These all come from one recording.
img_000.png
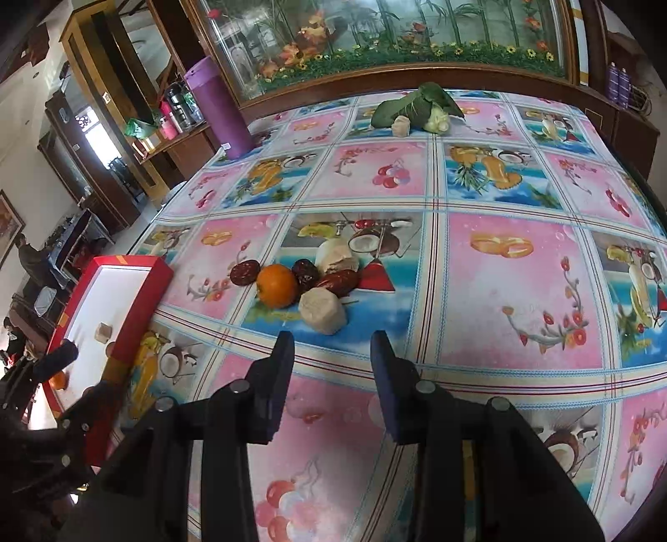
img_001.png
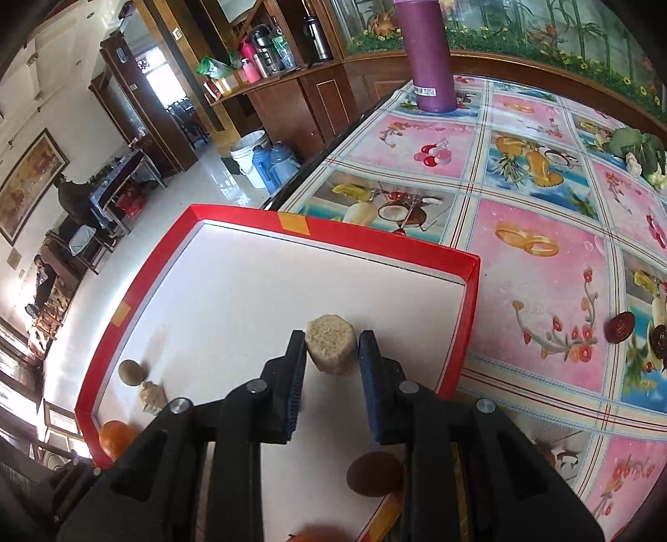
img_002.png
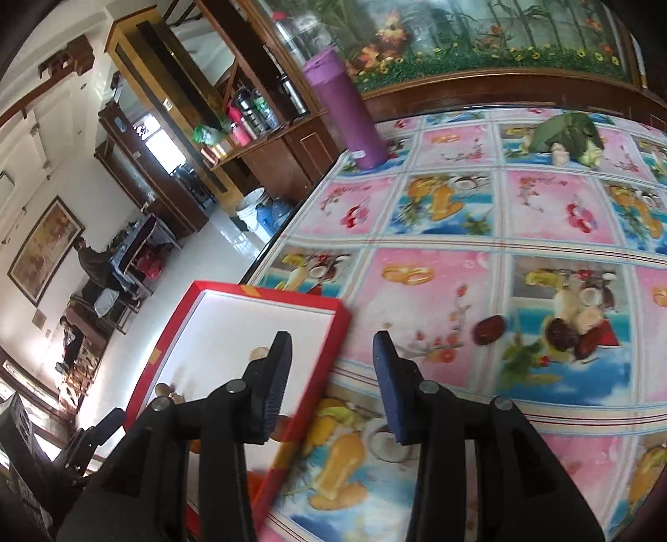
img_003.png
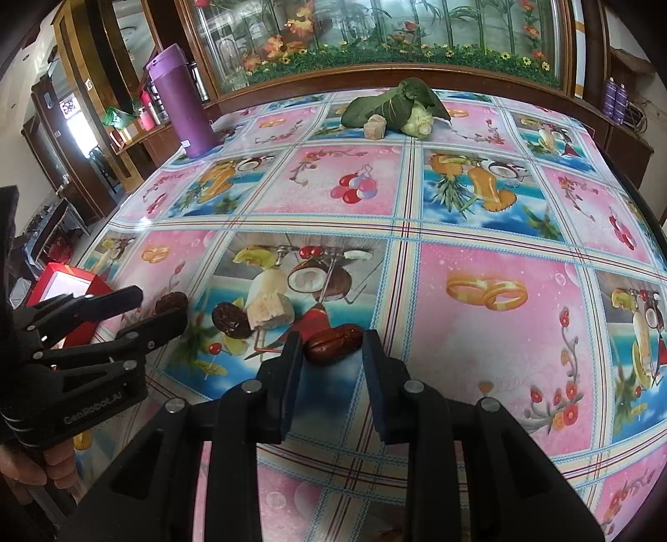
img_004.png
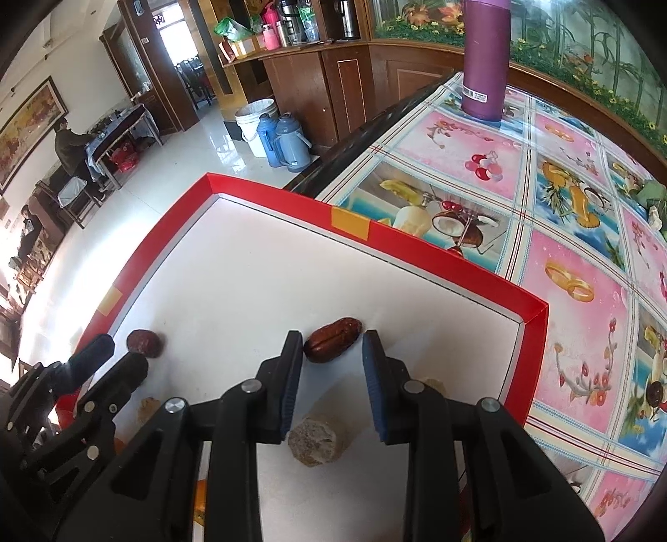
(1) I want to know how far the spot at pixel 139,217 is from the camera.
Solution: 169 centimeters
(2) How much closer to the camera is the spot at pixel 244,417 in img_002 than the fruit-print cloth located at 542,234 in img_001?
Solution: 7 centimeters
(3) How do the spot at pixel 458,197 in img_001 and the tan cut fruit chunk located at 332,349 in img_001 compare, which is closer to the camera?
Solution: The tan cut fruit chunk located at 332,349 in img_001
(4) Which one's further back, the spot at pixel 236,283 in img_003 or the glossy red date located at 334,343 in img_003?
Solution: The spot at pixel 236,283 in img_003
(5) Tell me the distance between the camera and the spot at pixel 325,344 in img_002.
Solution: 20 centimeters
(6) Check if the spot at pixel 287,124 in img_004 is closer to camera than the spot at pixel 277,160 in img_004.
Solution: Yes
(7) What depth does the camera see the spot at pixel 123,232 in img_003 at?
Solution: 28 centimeters
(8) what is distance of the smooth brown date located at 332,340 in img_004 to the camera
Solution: 12 centimeters
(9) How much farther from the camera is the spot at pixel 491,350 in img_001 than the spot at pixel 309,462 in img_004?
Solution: 3 centimeters
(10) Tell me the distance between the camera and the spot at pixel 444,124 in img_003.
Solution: 27 centimeters
